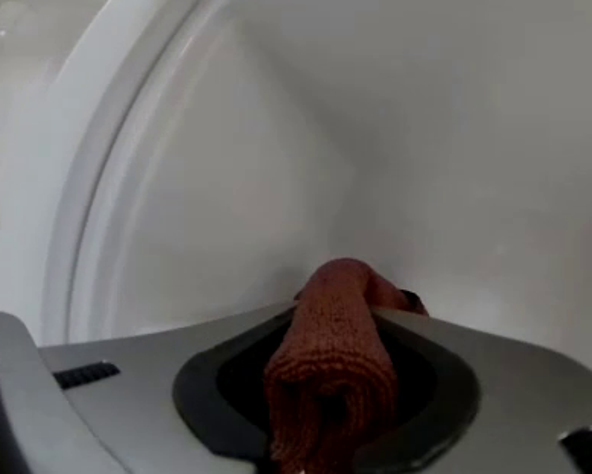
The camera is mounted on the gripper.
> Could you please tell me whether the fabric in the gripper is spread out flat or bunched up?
The fabric is bunched up and folded over on itself.
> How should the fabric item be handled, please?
Grip it firmly and release it gently.
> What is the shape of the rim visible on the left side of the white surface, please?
The rim is curved, like part of a large arc.
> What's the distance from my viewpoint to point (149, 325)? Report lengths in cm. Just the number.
10.3
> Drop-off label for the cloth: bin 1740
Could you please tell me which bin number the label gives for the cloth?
The label gives bin 1740 for the cloth.
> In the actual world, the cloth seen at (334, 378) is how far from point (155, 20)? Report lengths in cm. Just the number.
14.5
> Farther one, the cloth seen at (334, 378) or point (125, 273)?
point (125, 273)
